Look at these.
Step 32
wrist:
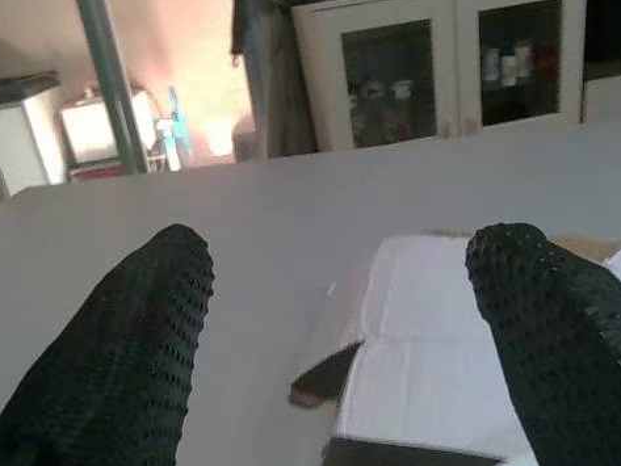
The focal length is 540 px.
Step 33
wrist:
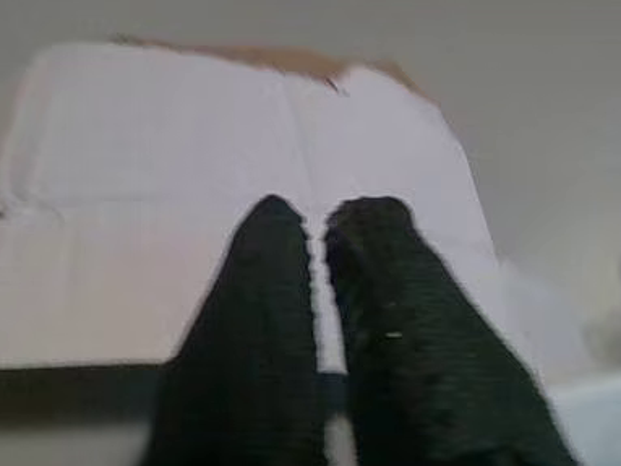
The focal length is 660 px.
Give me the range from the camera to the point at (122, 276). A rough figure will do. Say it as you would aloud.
eighteen centimetres
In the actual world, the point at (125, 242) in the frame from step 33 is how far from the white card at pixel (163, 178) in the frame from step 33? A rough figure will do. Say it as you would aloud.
three centimetres
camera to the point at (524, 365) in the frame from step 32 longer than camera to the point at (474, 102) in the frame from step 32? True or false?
false
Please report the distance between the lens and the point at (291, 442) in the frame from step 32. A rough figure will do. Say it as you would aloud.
twenty-four centimetres
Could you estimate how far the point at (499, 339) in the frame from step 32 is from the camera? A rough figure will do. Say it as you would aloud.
nine centimetres
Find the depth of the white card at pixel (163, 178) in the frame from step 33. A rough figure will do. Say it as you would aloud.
twenty centimetres
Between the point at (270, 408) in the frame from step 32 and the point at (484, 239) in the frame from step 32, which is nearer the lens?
the point at (484, 239) in the frame from step 32
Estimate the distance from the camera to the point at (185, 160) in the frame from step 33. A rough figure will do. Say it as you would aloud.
twenty-one centimetres
